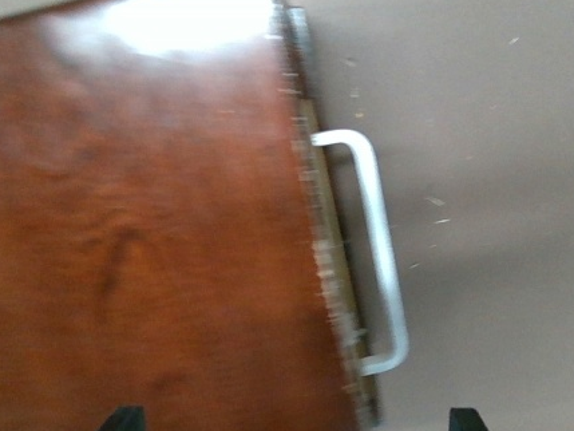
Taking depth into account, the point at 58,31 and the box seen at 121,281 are 13 centimeters apart.
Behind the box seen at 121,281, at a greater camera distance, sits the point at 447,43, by 15 centimeters.
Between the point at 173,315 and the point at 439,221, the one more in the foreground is the point at 173,315.
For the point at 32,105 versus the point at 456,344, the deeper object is the point at 456,344.
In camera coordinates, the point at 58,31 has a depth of 26 centimeters.
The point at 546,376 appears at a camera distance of 51 centimeters.
